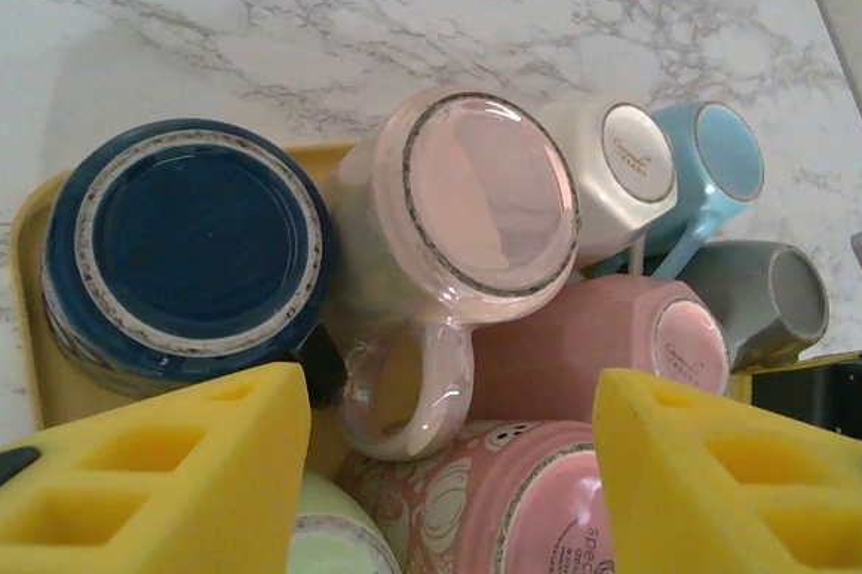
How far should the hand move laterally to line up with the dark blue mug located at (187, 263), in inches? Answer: 3.1 in left
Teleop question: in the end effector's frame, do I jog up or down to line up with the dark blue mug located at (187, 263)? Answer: down
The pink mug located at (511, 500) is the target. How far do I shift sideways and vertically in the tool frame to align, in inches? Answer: 0.7 in right, then 3.1 in down
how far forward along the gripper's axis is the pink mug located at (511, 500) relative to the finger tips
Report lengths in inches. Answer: around 1.4 in
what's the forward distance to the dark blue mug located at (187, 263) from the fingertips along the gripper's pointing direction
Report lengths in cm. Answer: around 7.2 cm
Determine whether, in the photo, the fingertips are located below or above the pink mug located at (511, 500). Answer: above
